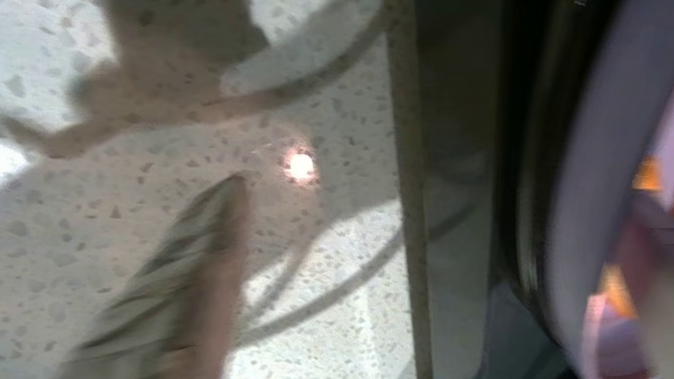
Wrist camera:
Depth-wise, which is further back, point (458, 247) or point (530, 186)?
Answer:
Out of point (458, 247) and point (530, 186), the one further from the camera is point (458, 247).
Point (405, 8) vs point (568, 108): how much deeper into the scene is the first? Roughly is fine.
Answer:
Compared with point (568, 108), point (405, 8) is farther from the lens by 5 cm.
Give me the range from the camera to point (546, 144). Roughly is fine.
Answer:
Along the camera's viewing axis, point (546, 144) is 11 cm out.
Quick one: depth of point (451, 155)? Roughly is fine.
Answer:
Along the camera's viewing axis, point (451, 155) is 15 cm out.
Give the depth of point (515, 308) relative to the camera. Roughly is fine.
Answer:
Point (515, 308) has a depth from the camera of 17 cm.
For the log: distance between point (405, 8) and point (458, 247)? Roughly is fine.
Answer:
Point (405, 8) and point (458, 247) are 8 cm apart.
